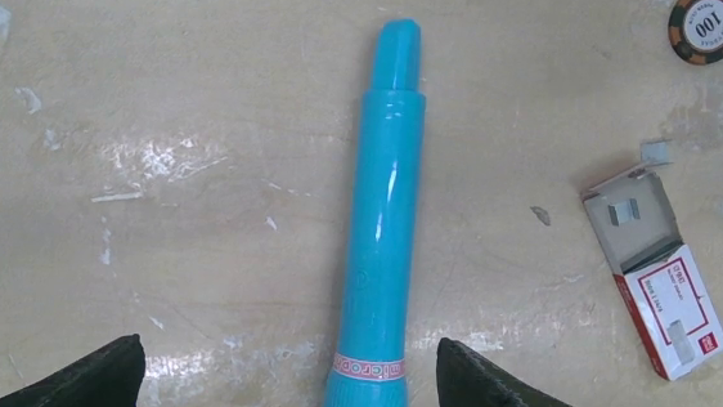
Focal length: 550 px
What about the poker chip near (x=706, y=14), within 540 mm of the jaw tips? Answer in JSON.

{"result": true}

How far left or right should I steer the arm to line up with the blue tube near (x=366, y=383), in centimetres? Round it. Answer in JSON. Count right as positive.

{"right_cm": 3}

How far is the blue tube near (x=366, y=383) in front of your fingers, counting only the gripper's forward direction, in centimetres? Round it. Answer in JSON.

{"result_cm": 5}

